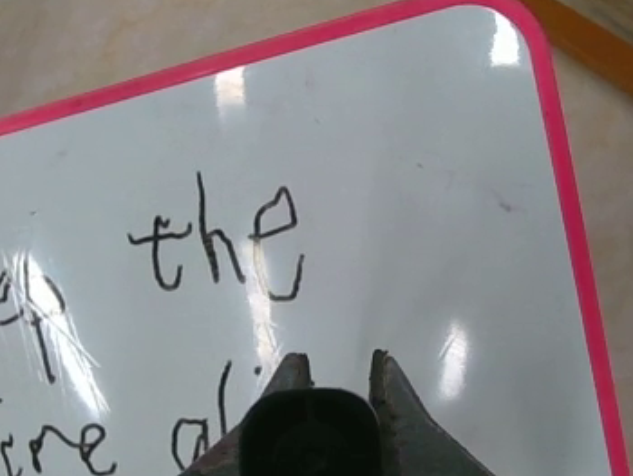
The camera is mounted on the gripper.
- So how far away from us is the surface at (404, 420) in this picture? (in cm)
= 10.4
- What is the distance between the camera and the surface at (418, 49)? (in cm)
= 21.9
- Distance from the surface at (404, 420) to the surface at (192, 272)? (in cm)
= 15.9
- Now find how far the surface at (58, 178) is from the surface at (617, 375). (in cm)
= 24.8
- In the actual world, the surface at (579, 435) is how far from the surface at (418, 49)? (in cm)
= 13.2
- Range to the surface at (534, 105)? (in cm)
= 21.2
- Quick one: the surface at (192, 272) or the surface at (579, 435), which is farther out from the camera?
= surface at (192, 272)
